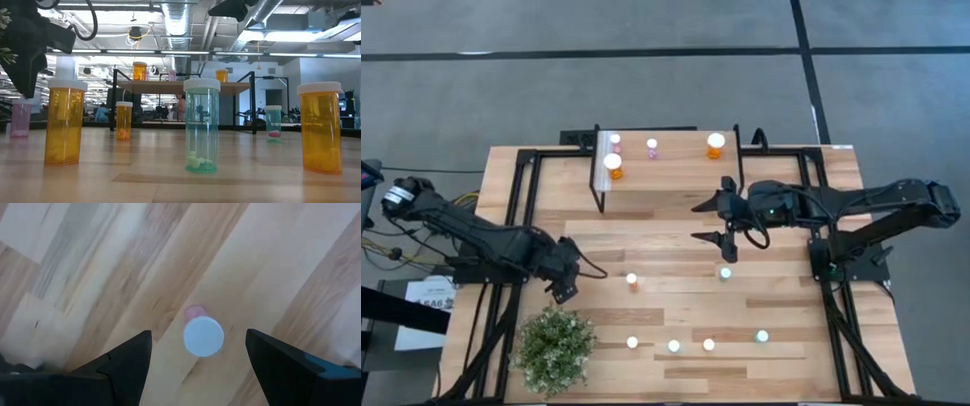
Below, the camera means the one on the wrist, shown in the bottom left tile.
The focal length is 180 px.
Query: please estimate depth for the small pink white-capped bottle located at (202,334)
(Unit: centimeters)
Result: 12.0 cm.
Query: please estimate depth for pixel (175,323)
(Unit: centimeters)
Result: 18.0 cm.
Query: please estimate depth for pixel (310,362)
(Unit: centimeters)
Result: 6.5 cm.
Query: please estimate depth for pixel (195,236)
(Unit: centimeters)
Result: 16.7 cm.
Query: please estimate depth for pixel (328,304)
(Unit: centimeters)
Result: 18.3 cm.
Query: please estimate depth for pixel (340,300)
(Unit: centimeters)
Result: 18.3 cm.
